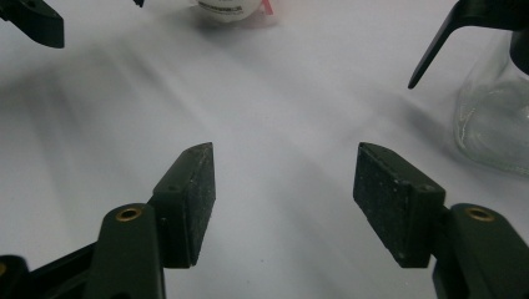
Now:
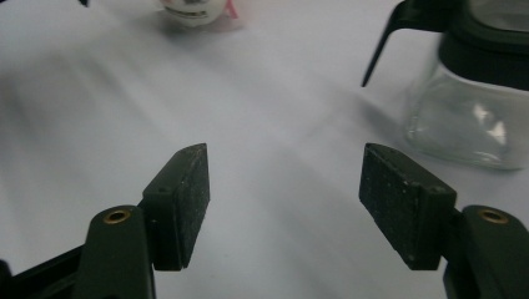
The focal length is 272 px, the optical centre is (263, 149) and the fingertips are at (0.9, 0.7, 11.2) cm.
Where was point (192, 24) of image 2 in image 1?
[226, 20]
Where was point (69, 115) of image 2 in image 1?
[108, 107]
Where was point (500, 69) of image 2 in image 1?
out of view
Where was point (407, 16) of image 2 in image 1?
[473, 12]
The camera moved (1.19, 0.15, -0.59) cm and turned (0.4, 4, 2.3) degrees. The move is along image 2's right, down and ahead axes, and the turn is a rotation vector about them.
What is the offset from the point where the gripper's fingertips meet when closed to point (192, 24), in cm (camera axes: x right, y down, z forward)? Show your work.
In image 1: (226, 20)
Lens distortion: small
Corrected for the turn = (226, 20) rotated by (-0.4, -4, -2.3) degrees = (201, 23)
Disparity in x = 201 − 192 = 9 px, too small to triangulate
Depth by eye ≈ 26.7 cm
Right of the camera = (x − centre x) × depth / focal length = (192 − 263) × 26.7 / 272 = -7.0 cm
Down from the camera = (y − centre y) × depth / focal length = (24 − 149) × 26.7 / 272 = -12.3 cm
From the fingertips = (right, down, depth) − fingertips = (-7.0, -12.3, 26.7) − (0.9, 0.7, 11.2) = (-7.9, -13.0, 15.5) cm
Between the fingers? no
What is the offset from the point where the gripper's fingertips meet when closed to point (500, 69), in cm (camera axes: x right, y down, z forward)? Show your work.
In image 1: out of view, so can't triangulate
Depth by eye ≈ 10.8 cm
Right of the camera = (x − centre x) × depth / focal length = (500 − 263) × 10.8 / 272 = 9.4 cm
Down from the camera = (y − centre y) × depth / focal length = (69 − 149) × 10.8 / 272 = -3.2 cm
From the fingertips = (right, down, depth) − fingertips = (9.4, -3.2, 10.8) − (0.9, 0.7, 11.2) = (8.5, -3.9, -0.4) cm
Between the fingers? no
